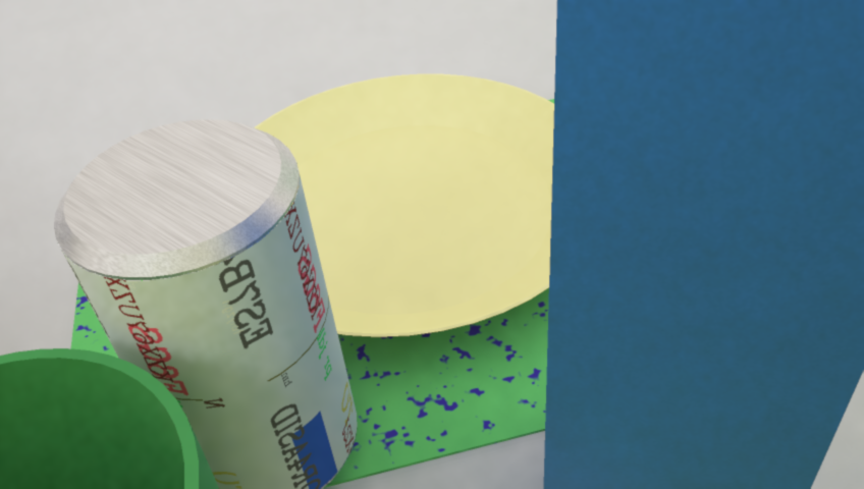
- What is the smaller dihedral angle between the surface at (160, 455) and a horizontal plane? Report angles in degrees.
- 88 deg
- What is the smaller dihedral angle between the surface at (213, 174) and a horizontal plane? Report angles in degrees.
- 0 deg
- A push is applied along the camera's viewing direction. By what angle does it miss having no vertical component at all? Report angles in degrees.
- 42 deg
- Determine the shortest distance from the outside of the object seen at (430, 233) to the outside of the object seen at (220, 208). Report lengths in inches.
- 0.2 inches
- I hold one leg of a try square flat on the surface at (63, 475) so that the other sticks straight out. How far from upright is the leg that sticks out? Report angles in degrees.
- 86 deg
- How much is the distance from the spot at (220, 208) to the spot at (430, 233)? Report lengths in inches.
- 6.7 inches
